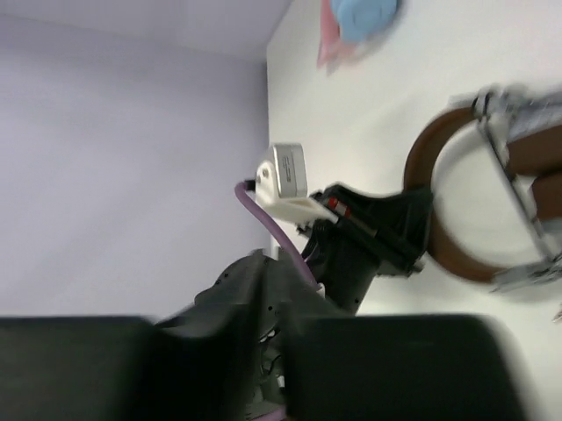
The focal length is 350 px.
In the photo, the dark brown headband is found to the right of the gripper.
From the lens, the dark brown headband is about 21.0 centimeters away.
